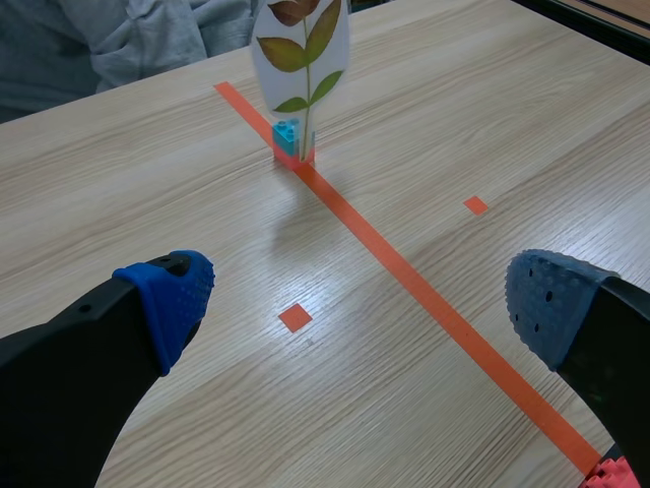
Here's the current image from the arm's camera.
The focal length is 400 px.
The camera is separated from the spot at [247, 230] by thirty-seven centimetres.
The camera is separated from the spot at [342, 336] by thirty-one centimetres.
Going straight from the spot at [309, 290] to the spot at [627, 130] covers forty-four centimetres.
The scene depth at the spot at [482, 221] is thirty-nine centimetres.
The distance from the camera to the spot at [507, 133] is forty-six centimetres.
The spot at [627, 130] has a depth from the camera of forty-seven centimetres.
